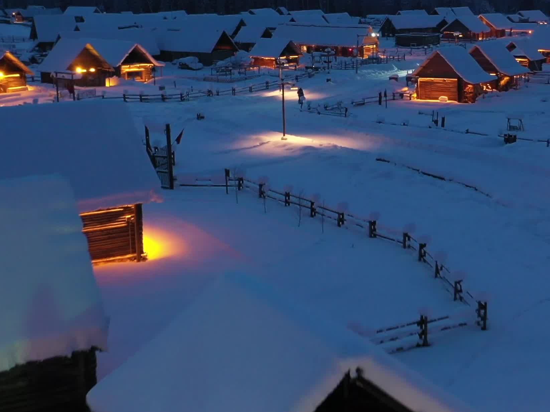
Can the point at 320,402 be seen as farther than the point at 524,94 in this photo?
No

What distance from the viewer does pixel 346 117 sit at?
48194mm

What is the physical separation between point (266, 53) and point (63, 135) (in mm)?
53943

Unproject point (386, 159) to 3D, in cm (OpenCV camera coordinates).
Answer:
(529, -217, 3632)

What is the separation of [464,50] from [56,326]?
47.6 metres

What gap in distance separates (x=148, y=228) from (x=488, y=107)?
3226cm

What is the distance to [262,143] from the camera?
41.0m

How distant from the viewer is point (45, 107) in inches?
955

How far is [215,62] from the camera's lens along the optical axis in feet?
267

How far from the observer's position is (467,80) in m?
52.7

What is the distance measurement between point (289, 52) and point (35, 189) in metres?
63.2

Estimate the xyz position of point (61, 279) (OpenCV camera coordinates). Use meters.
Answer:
(-3.62, 1.27, 13.84)

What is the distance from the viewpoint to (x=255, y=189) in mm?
31374

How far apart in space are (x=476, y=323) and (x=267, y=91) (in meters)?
44.7

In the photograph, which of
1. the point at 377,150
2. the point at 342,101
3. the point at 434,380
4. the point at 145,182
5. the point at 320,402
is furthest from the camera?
the point at 342,101

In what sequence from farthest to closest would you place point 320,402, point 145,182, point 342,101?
1. point 342,101
2. point 145,182
3. point 320,402

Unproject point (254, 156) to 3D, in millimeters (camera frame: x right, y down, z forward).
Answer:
(-931, -2386, 37969)

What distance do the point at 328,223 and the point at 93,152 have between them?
8009mm

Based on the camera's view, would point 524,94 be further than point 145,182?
Yes

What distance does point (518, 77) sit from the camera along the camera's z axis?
62.3m

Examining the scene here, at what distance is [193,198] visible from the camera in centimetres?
3014

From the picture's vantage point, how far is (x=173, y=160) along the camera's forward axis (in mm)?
32193

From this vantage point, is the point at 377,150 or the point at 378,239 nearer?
the point at 378,239
